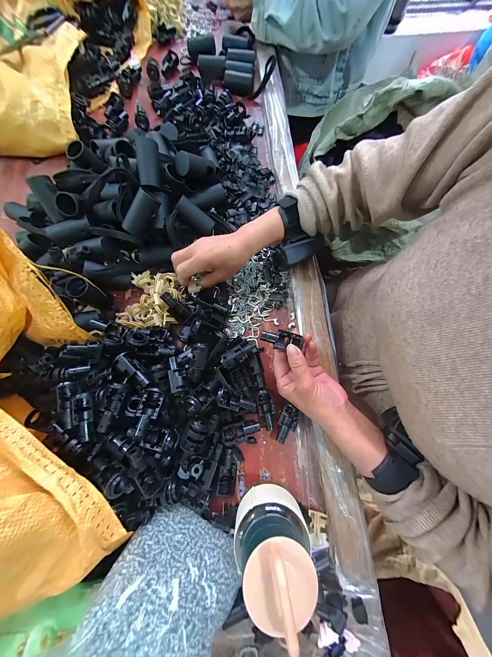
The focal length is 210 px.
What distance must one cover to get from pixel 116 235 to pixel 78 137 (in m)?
0.280

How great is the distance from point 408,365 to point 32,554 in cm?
38.0

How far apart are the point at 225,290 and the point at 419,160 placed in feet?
0.870

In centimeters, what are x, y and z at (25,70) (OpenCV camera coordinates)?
(-44.4, -51.8, 42.6)

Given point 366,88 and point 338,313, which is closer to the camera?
point 338,313

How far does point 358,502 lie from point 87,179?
58.4cm

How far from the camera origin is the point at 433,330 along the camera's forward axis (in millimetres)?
176

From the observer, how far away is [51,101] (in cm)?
38.8

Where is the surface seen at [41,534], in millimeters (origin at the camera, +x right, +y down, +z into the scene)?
(-184, 185, 190)

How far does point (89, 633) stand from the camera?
17.2 cm

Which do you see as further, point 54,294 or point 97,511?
point 54,294

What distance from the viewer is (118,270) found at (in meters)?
0.326

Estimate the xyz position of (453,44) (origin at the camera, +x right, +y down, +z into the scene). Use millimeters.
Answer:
(1157, -1578, 1178)

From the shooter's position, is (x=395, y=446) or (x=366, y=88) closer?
(x=395, y=446)

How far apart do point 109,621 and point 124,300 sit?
1.162ft

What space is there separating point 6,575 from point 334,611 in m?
0.323

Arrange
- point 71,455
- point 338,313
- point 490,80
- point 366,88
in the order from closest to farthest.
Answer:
point 490,80, point 71,455, point 338,313, point 366,88

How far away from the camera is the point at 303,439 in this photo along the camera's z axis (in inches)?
11.74

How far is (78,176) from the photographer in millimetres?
315

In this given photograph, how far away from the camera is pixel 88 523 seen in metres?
0.201

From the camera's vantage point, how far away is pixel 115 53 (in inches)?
19.66

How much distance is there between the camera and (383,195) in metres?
0.248

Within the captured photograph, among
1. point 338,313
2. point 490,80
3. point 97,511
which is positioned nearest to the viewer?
point 490,80
